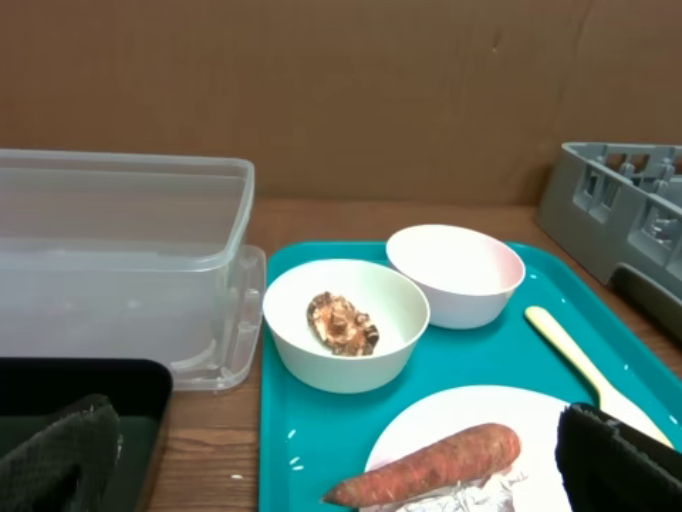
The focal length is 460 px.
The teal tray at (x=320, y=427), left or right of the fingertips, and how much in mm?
left by 12 millimeters

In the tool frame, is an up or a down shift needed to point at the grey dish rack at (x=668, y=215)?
down

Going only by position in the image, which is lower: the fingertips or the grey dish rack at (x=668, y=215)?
the fingertips

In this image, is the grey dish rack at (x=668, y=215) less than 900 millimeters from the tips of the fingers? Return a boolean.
true

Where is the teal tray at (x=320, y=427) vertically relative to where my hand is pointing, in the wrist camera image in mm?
down by 156 millimeters

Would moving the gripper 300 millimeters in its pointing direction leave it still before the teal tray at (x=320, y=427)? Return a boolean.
false

